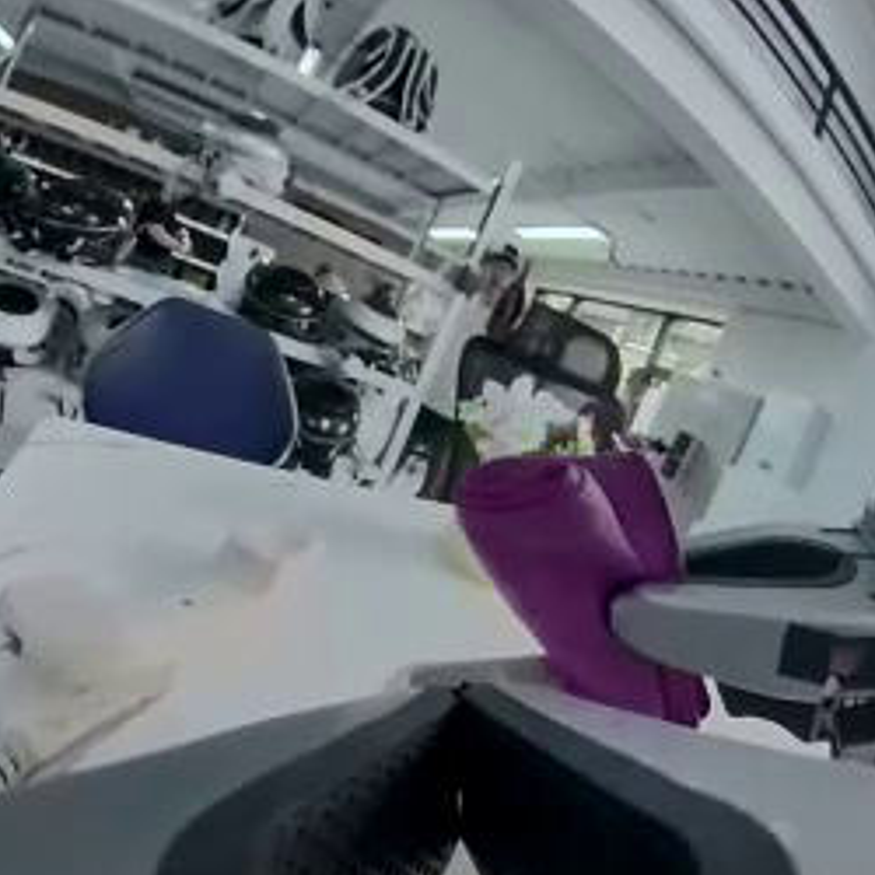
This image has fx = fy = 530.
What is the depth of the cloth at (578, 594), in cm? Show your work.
Physical size ≈ 6.3 cm
Edges: (512, 607), (681, 575)
Apparent size = √((681 − 512)² + (607 − 575)²) = 172 px
Depth = focal length × physical size / apparent size = 530 × 6.3 / 172 = 19.4 cm
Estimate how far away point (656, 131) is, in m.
2.681
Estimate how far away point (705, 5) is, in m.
1.830
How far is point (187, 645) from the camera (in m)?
0.236
